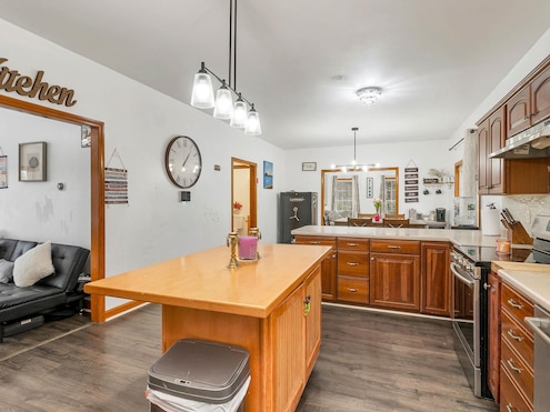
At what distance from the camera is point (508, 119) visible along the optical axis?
2.45m

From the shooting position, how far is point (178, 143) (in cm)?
409

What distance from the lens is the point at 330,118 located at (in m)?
4.92

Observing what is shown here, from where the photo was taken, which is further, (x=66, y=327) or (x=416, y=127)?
(x=416, y=127)

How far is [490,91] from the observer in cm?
369

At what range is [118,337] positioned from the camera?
279 centimetres

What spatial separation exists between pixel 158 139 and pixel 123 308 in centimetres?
202

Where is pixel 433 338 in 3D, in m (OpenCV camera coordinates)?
(1.46, 1.22, 2.77)

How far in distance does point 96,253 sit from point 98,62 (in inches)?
74.0

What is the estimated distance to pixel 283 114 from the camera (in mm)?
4700

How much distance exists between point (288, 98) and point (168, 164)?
175cm

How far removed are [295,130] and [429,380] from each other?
455 centimetres

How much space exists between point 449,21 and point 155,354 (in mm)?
3446

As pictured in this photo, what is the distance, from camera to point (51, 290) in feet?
10.3

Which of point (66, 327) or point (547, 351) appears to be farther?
point (66, 327)

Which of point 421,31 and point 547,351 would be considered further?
point 421,31

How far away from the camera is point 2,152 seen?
404cm

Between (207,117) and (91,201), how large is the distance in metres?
2.23

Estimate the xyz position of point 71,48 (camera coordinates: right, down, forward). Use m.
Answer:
(-1.78, -1.38, 2.72)

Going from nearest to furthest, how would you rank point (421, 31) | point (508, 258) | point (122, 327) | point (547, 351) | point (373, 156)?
point (547, 351) → point (508, 258) → point (421, 31) → point (122, 327) → point (373, 156)

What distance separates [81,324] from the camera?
3.08 meters

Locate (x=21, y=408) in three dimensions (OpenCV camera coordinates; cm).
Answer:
(-153, 123, 182)

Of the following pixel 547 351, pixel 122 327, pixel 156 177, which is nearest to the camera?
pixel 547 351
